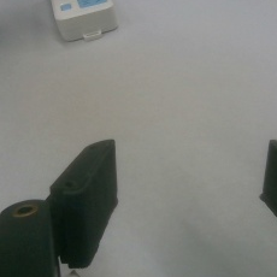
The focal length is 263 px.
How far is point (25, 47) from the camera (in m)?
0.326
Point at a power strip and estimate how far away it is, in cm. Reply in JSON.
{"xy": [84, 14], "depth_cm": 30.4}
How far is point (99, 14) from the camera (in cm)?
31.0
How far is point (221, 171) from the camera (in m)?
0.202
